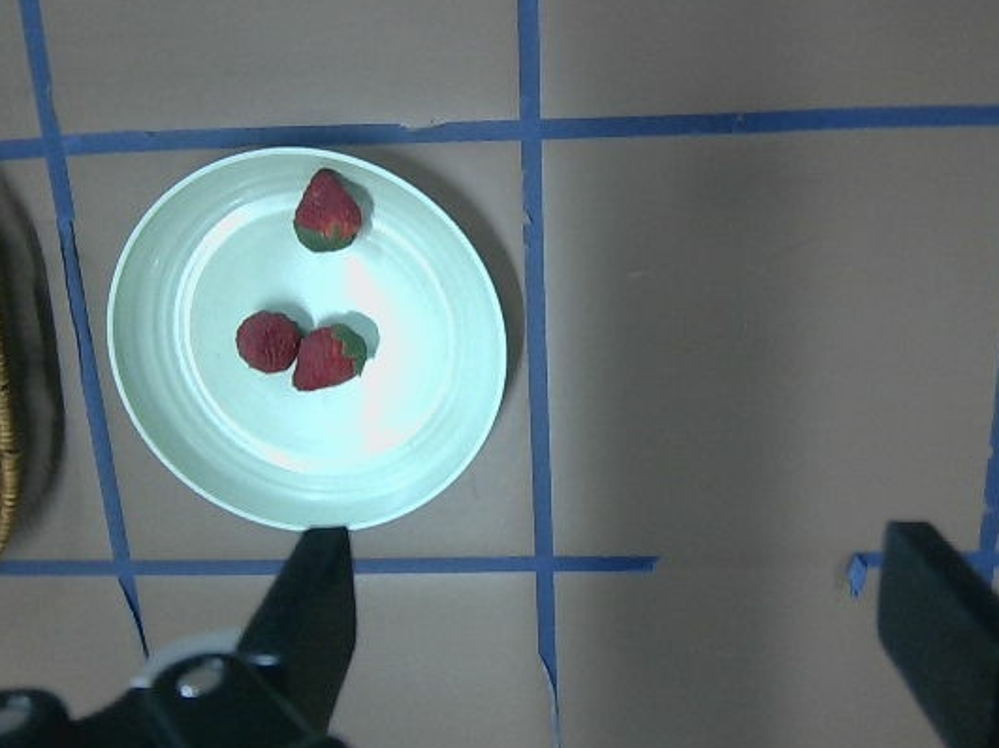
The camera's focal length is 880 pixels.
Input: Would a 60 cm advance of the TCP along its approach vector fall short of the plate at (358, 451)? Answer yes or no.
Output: No
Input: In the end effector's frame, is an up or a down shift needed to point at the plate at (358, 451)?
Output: Down
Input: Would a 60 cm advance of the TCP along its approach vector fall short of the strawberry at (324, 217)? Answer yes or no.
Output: No
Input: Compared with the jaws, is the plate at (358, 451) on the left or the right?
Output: Left
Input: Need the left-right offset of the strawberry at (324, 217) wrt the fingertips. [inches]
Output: Left 4.8 in
